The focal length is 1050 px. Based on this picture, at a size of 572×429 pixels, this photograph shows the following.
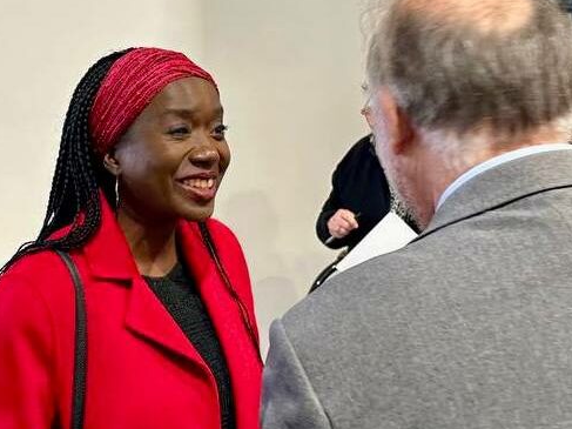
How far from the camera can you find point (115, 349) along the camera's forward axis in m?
1.42

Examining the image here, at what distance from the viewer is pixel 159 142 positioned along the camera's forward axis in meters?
1.54

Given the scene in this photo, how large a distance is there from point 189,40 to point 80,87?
243 cm

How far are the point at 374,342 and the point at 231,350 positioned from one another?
72cm

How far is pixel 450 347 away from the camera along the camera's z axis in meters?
0.83

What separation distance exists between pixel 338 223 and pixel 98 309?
2150 millimetres

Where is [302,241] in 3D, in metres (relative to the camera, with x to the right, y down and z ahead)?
(0.07, 0.11, 4.32)

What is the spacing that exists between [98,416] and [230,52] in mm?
2806

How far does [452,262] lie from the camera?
0.86 meters

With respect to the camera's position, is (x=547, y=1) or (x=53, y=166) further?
(x=53, y=166)

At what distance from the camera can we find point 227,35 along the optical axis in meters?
4.04

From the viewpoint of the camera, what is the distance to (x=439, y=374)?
83cm

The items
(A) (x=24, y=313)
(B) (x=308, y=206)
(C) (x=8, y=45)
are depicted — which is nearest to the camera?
(A) (x=24, y=313)

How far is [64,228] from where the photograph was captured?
1.56m

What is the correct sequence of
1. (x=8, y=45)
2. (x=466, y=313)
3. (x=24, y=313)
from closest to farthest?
1. (x=466, y=313)
2. (x=24, y=313)
3. (x=8, y=45)

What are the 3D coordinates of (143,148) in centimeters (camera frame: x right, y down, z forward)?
(-21, -10, 154)

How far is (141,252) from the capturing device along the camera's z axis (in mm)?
1571

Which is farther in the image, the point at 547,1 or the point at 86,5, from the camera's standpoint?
the point at 86,5

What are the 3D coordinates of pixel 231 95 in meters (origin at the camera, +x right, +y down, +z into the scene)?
(-0.21, -0.46, 4.11)

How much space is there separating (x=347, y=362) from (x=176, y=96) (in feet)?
2.61

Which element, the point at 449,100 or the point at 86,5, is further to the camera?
the point at 86,5

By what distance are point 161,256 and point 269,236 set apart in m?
2.66

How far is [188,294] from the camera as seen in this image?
159 cm
